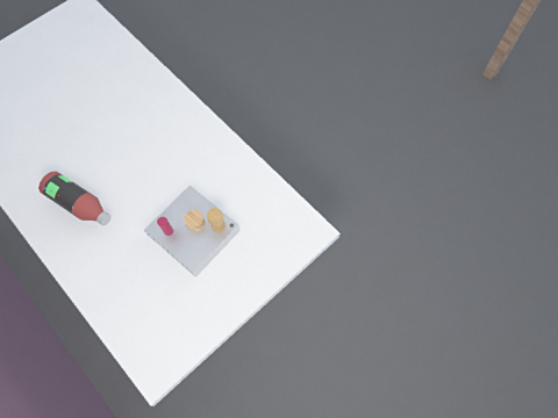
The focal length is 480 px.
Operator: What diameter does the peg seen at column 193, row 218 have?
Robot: Around 0.042 m.
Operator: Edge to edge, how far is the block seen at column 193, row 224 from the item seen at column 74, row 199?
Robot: Around 0.089 m.
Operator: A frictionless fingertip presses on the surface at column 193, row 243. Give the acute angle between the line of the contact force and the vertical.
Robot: Around 0 deg.
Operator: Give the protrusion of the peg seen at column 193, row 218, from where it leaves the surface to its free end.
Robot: Around 0.027 m.
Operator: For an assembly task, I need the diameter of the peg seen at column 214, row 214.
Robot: Around 0.033 m.
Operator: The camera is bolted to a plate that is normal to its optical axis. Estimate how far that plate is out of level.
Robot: Around 24 deg.
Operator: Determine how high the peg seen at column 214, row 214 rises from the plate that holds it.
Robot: Around 0.063 m.
